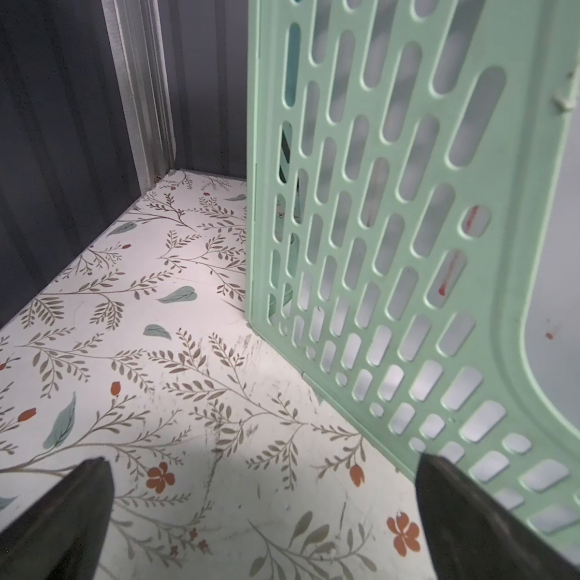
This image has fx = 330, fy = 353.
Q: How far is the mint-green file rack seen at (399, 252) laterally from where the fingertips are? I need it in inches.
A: right by 2.2
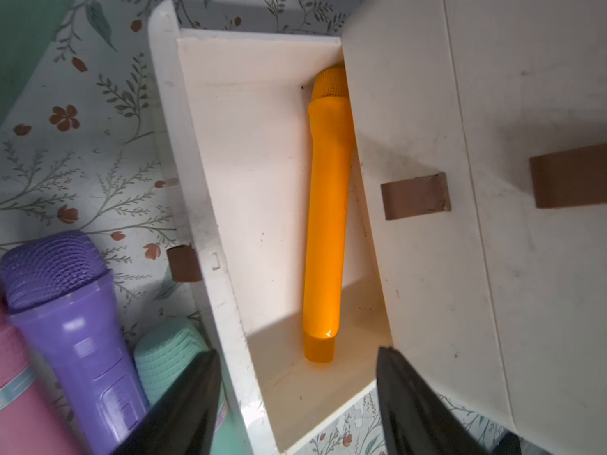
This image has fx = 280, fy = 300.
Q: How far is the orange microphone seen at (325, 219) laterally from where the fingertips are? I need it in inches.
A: right by 1.1
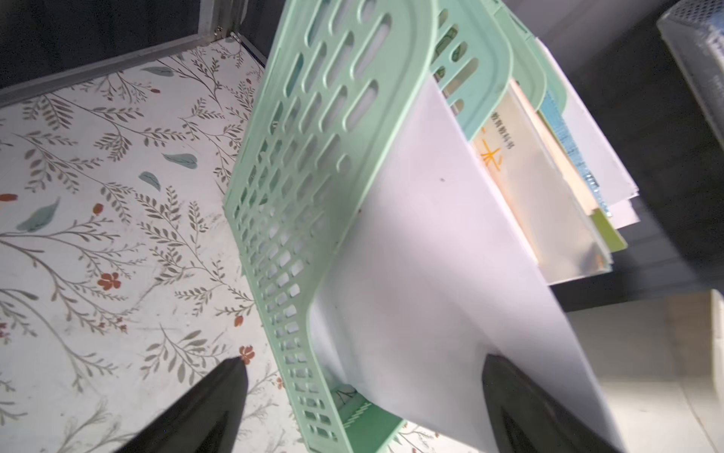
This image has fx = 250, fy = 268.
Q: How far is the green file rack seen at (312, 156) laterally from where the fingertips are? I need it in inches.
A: left by 1.1
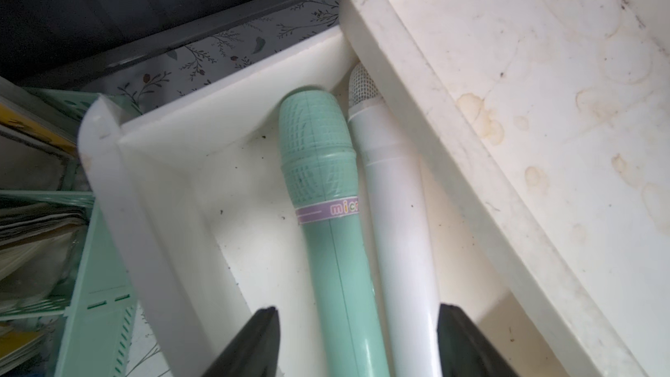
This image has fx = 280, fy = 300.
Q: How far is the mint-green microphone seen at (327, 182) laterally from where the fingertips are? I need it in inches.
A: left by 0.5
